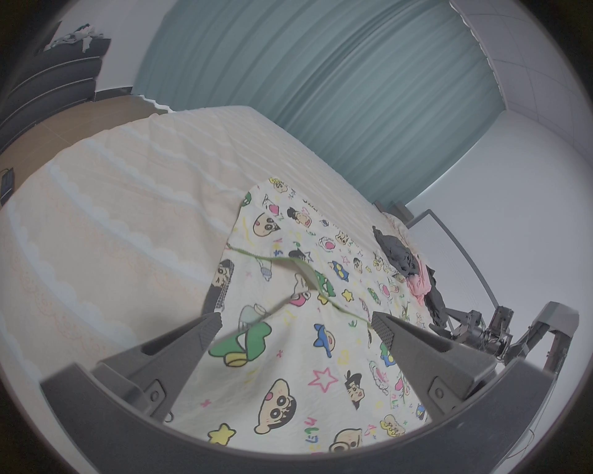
Depth reading at the surface at 288,90, in cm? Number only.
102.2
the surface at 283,184 further from lens than the surface at 247,215
Yes
The surface at 297,340 nearer to the lens than the surface at 357,100?
Yes
Can you estimate how far the surface at 413,178 is from the surface at 327,371, in cm? Number only.
214.8
